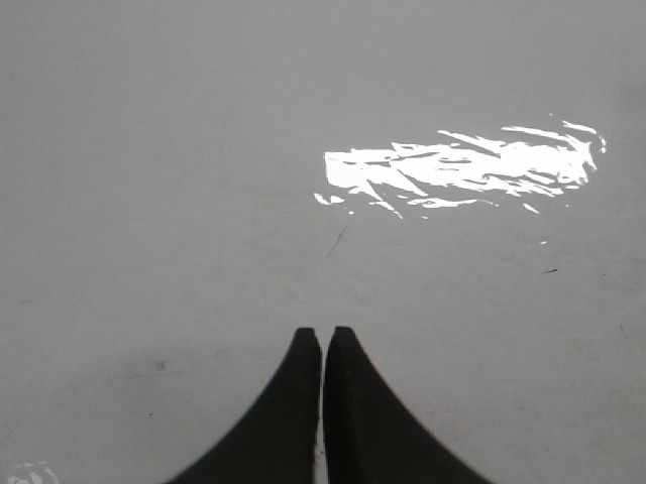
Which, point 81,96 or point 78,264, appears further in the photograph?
point 81,96

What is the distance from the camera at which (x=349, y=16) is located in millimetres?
265

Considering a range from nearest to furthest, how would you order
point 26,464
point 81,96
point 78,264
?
1. point 26,464
2. point 78,264
3. point 81,96

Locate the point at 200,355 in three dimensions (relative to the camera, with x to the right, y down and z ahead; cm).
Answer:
(-4.9, 5.3, 19.8)

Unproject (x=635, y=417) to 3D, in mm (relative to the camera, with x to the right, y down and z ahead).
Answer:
(121, 76, 194)

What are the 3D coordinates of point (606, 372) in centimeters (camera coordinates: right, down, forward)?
(11.2, 6.0, 20.0)

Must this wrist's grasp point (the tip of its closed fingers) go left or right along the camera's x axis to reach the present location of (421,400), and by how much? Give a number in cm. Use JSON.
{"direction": "right", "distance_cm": 3.9}

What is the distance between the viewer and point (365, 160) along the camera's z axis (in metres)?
0.233

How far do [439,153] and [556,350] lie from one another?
0.099 m

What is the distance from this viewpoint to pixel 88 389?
0.192 m

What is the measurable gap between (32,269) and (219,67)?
12.6 cm

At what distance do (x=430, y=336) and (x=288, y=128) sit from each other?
0.115 meters

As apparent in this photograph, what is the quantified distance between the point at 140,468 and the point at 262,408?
0.133 metres

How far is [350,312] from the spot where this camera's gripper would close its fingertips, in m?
0.091

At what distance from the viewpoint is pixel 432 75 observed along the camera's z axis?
0.253 m

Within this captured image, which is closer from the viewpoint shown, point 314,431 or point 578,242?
point 314,431

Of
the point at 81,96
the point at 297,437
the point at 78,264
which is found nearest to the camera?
the point at 297,437

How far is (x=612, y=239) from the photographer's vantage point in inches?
8.71

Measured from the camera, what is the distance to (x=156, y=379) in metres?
0.194

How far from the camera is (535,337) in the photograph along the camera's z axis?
0.672ft

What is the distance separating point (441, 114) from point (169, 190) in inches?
5.29

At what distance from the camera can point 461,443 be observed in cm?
19.0

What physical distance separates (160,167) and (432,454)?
0.191 m

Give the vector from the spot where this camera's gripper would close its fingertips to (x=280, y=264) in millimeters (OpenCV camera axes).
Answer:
(-18, -15, 97)

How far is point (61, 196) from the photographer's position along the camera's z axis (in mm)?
221

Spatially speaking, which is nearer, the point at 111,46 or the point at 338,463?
the point at 338,463

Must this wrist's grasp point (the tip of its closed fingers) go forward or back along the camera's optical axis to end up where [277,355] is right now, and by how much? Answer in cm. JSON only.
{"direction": "forward", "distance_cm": 8.2}
